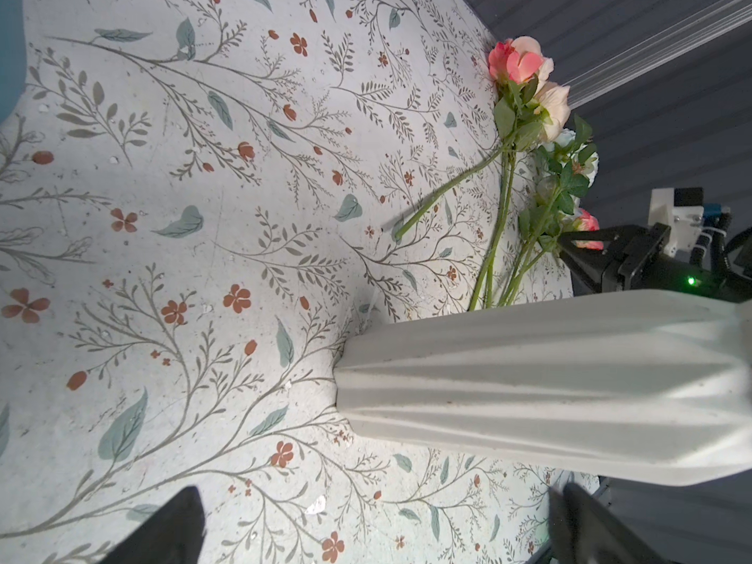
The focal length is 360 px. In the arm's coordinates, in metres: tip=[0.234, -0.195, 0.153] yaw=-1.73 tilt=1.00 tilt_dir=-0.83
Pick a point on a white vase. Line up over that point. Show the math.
White vase: at (645, 385)
Spot straight below the gripper: (190, 454)
Offset right in the picture ≈ 0.093 m
Offset up in the picture ≈ 0.030 m
Picture right, in the arm's axes = (cos(yaw), sin(yaw)) = (cos(-1.73), sin(-1.73)) = (-0.159, -0.987)
Picture up, in the arm's axes = (-sin(yaw), cos(yaw)) = (0.987, -0.159)
Move = offset right × picture right + offset up × picture up = 0.093 × (-0.159, -0.987) + 0.030 × (0.987, -0.159) = (0.015, -0.097) m
New position = tip + move = (0.234, -0.195) + (0.015, -0.097) = (0.249, -0.292) m
Length of the move = √(0.015² + (-0.097)²) = 0.098 m
Lined up to begin with (within 0.02 m)? 0.098 ≥ 0.02, so no
